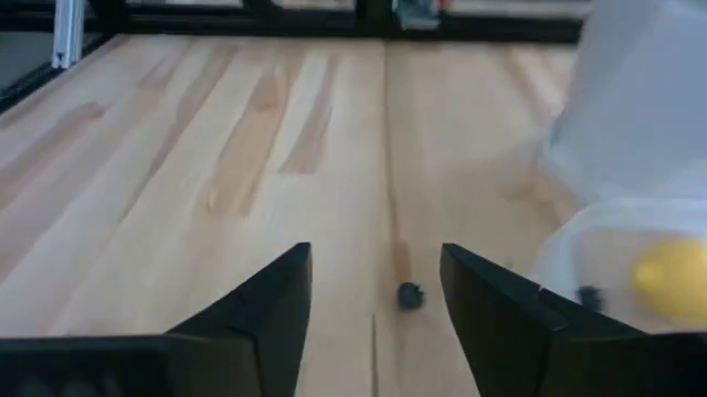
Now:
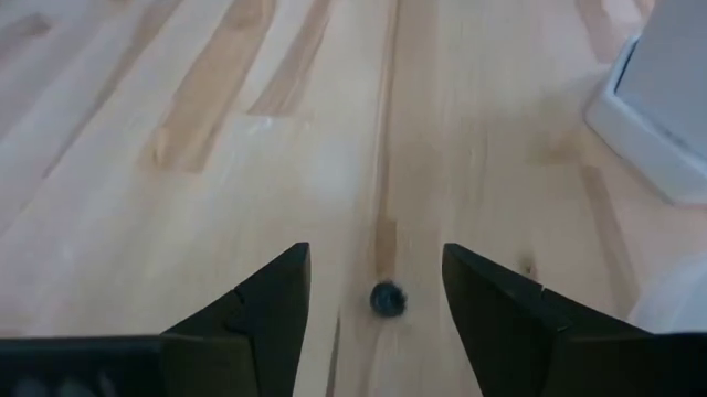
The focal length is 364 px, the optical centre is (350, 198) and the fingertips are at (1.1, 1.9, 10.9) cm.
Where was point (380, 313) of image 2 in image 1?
[405, 305]
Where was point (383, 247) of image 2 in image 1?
[399, 260]
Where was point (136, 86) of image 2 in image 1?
[184, 155]
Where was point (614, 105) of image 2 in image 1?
[551, 159]
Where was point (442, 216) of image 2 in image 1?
[441, 237]
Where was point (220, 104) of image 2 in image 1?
[255, 166]
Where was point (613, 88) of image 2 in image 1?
[549, 150]
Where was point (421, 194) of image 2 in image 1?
[423, 224]
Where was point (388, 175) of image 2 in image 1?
[395, 212]
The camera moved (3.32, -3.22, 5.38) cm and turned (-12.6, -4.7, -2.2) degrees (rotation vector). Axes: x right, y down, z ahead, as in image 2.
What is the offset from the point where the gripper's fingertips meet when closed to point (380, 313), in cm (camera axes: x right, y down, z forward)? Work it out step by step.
Same point in image 1: (405, 305)
Lens distortion: small
Without the rotation = (405, 305) rotated by (12.6, 4.7, 2.2) degrees = (431, 226)
Shift in y = 226 − 313 = -87 px
Pixels from centre = 226 − 198 = 28 px
Depth = (focal length × move down − pixels from centre × move ahead) / shift = (364 × (-3.22) − 28 × 5.38) / (-87) = (-1172.08 − 150.64) / (-87) = -1322.72 / (-87) = 15.2 cm
Right of the camera = (x − centre x) × depth / focal length = (380 − 350) × 15.2 / 364 = 1.3 cm
Down from the camera = (y − centre y) × depth / focal length = (313 − 198) × 15.2 / 364 = 4.8 cm
From the fingertips = (right, down, depth) − fingertips = (1.3, 4.8, 15.2) − (1.1, 1.9, 10.9) = (0.2, 2.9, 4.3) cm
Would closing now pinch that exact spot? no
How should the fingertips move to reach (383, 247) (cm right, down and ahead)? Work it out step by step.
Same point in image 1: (399, 260)
Lens distortion: small
Without the rotation = (399, 260) rotated by (12.6, 4.7, 2.2) degrees = (428, 182)
Shift in y = 182 − 247 = -65 px
Pixels from centre = 182 − 198 = -16 px
Depth = (focal length × move down − pixels from centre × move ahead) / shift = (364 × (-3.22) − (-16) × 5.38) / (-65) = (-1172.08 − (-86.08)) / (-65) = -1086 / (-65) = 16.7 cm
Right of the camera = (x − centre x) × depth / focal length = (383 − 350) × 16.7 / 364 = 1.5 cm
Down from the camera = (y − centre y) × depth / focal length = (247 − 198) × 16.7 / 364 = 2.2 cm
From the fingertips = (right, down, depth) − fingertips = (1.5, 2.2, 16.7) − (1.1, 1.9, 10.9) = (0.4, 0.3, 5.8) cm
Would closing now pinch that exact spot? no
